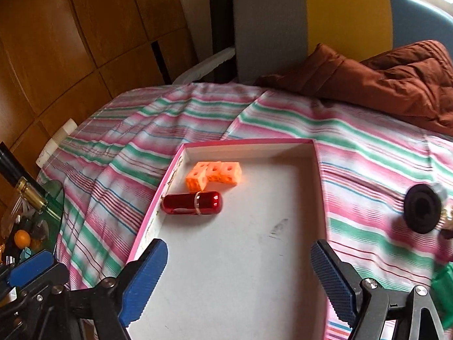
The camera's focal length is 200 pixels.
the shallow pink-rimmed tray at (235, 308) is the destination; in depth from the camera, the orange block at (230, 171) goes closer
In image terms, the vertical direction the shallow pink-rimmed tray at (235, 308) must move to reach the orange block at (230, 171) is up.
